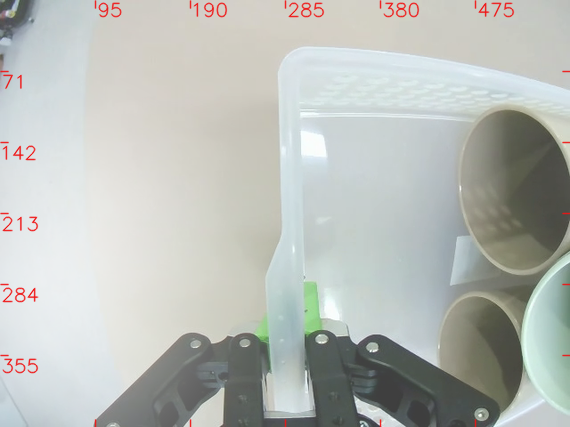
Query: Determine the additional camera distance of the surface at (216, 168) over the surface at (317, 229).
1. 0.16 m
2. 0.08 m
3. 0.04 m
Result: 2. 0.08 m
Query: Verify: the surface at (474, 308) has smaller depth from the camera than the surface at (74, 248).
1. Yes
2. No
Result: 1. Yes
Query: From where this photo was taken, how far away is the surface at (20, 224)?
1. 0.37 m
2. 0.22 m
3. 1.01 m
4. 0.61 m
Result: 1. 0.37 m
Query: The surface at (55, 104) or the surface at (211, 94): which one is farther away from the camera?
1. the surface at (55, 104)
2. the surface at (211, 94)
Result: 1. the surface at (55, 104)
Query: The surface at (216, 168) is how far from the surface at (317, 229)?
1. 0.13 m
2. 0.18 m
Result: 1. 0.13 m
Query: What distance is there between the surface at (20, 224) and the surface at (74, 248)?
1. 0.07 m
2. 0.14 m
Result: 2. 0.14 m
